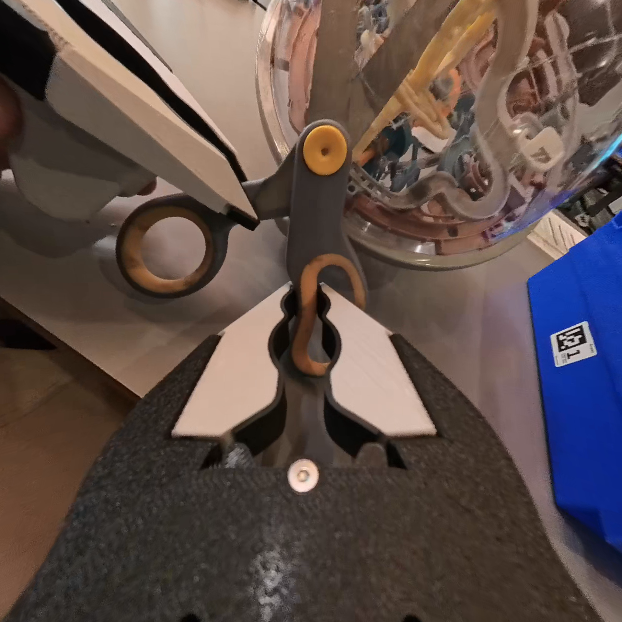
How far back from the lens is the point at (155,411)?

7 centimeters

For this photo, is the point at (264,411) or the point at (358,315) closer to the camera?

the point at (264,411)

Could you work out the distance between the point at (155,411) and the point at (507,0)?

16 centimeters

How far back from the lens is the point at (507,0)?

8 centimeters

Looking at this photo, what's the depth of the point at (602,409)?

18 centimeters

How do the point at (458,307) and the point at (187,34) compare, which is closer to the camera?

the point at (458,307)

